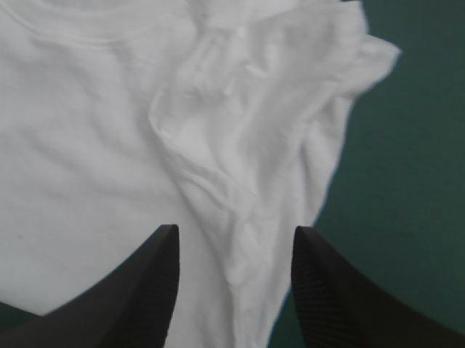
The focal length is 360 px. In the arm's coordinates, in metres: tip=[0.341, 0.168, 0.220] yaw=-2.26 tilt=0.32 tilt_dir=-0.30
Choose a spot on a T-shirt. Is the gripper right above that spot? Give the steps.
T-shirt: at (194, 115)
Spot straight below the gripper: (256, 191)
Error right in the picture ≈ -0.045 m
Error up in the picture ≈ 0.053 m
Picture right, in the arm's axes = (cos(yaw), sin(yaw)) = (cos(-2.26), sin(-2.26)) = (-0.636, -0.772)
Picture up, in the arm's axes = (-sin(yaw), cos(yaw)) = (0.772, -0.636)
Move = error right × picture right + error up × picture up = -0.045 × (-0.636, -0.772) + 0.053 × (0.772, -0.636) = (0.070, 0.001) m
New position = tip + move = (0.341, 0.168) + (0.070, 0.001) = (0.411, 0.169) m
Length of the move = √(0.070² + 0.001²) = 0.070 m
Lined up (within 0.02 m)? 0.070 ≥ 0.02, so no
